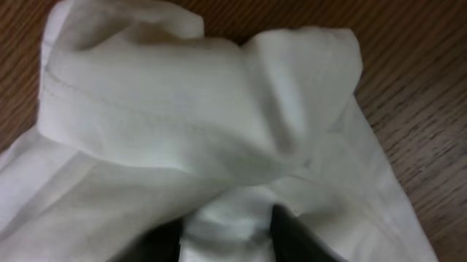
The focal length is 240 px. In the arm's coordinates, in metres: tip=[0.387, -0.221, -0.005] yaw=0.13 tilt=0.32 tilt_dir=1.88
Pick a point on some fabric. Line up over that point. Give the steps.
Fabric: at (197, 102)
Going straight down, the gripper lands at: (230, 216)
Gap right in the picture ≈ -0.009 m
Gap up in the picture ≈ 0.046 m
Picture right, in the arm's axes = (cos(yaw), sin(yaw)) = (cos(0.13), sin(0.13)) = (0.992, 0.130)
Picture up, in the arm's axes = (-sin(yaw), cos(yaw)) = (-0.130, 0.992)
Move = gap right × picture right + gap up × picture up = -0.009 × (0.992, 0.130) + 0.046 × (-0.130, 0.992) = (-0.015, 0.044) m
Target = tip + move = (0.387, -0.221) + (-0.015, 0.044) = (0.372, -0.177) m
Distance to move = √((-0.015)² + 0.044²) = 0.046 m
Lined up already (within 0.02 m)? 0.046 ≥ 0.02, so no
